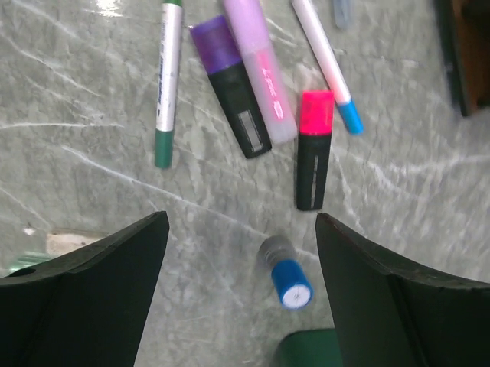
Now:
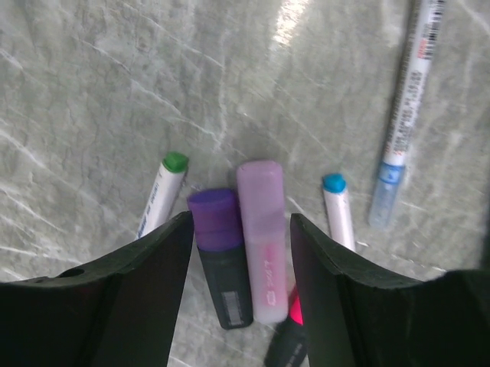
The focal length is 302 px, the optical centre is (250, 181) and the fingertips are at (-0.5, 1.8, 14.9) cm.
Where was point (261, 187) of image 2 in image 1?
out of view
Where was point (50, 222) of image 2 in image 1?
[89, 89]
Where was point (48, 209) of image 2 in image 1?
[86, 76]
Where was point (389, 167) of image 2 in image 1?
out of view
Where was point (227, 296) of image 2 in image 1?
[242, 117]
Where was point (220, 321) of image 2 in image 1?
[244, 154]
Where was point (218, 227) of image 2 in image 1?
[217, 45]
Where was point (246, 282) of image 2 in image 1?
[254, 101]
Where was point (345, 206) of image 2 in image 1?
[313, 12]
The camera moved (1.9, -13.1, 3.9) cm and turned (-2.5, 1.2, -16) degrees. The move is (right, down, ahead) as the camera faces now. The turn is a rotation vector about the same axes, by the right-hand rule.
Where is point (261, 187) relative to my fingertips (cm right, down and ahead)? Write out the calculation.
In image 1: out of view, so can't triangulate
Depth ≈ 15.5 cm
Right of the camera = (x − centre x) × depth / focal length = (261 − 250) × 15.5 / 302 = 0.6 cm
Down from the camera = (y − centre y) × depth / focal length = (187 − 181) × 15.5 / 302 = 0.3 cm
Offset = (right, down, depth) − fingertips = (0.6, 0.3, 15.5) − (-0.5, 1.8, 14.9) = (1.1, -1.5, 0.6) cm
Is that point where the fingertips would close? no
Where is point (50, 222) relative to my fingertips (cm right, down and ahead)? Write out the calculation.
In image 1: (89, 89)
Lens distortion: small
Without the rotation = (89, 89) rotated by (2.5, -1.2, 16) degrees = (112, 30)
Shift in y = 30 − 222 = -192 px
Pixels from centre = 30 − 181 = -151 px
Depth = (focal length × move down − pixels from centre × move ahead) / shift = (302 × (-13.1) − (-151) × 3.9) / (-192) = (-3956.2 − (-588.9)) / (-192) = -3367.3 / (-192) = 17.5 cm
Right of the camera = (x − centre x) × depth / focal length = (50 − 250) × 17.5 / 302 = -11.6 cm
Down from the camera = (y − centre y) × depth / focal length = (222 − 181) × 17.5 / 302 = 2.4 cm
Offset = (right, down, depth) − fingertips = (-11.6, 2.4, 17.5) − (-0.5, 1.8, 14.9) = (-11.1, 0.6, 2.6) cm
Is that point where the fingertips would close? no
